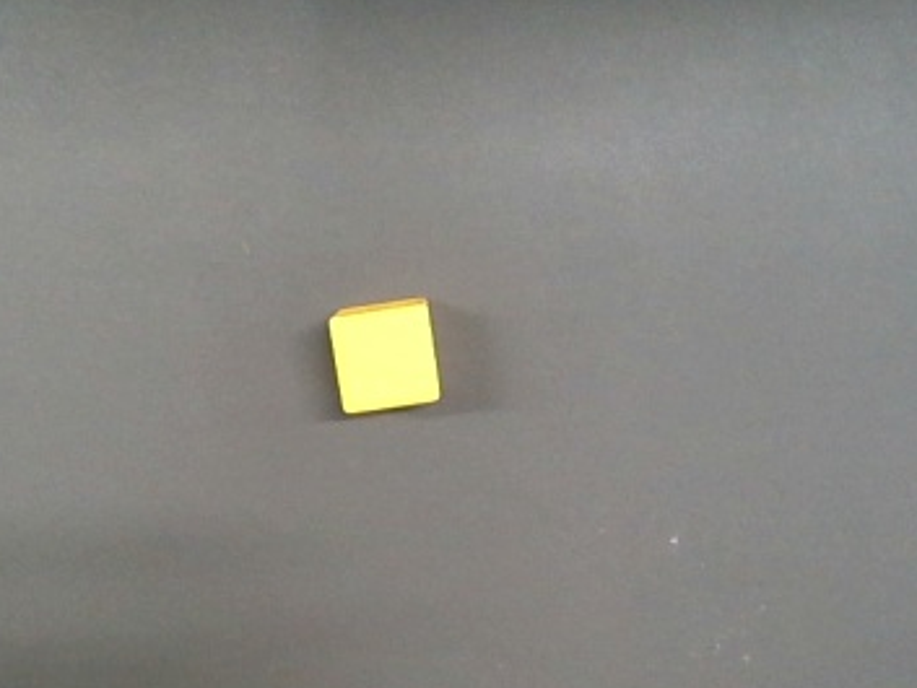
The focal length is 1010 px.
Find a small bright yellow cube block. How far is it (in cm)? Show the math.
Location: (380, 338)
Opposite edges: (377, 305), (393, 408)
Span in the image = sqrt((393 - 377)**2 + (408 - 305)**2) = 104 px
Physical span ~ 5.2 cm
Distance from the camera = focal length * physical span / span in the image = 1010 * 5.2 / 104 = 50.5 cm
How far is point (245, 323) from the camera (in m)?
0.560
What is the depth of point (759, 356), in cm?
55.3
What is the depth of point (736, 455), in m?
0.567
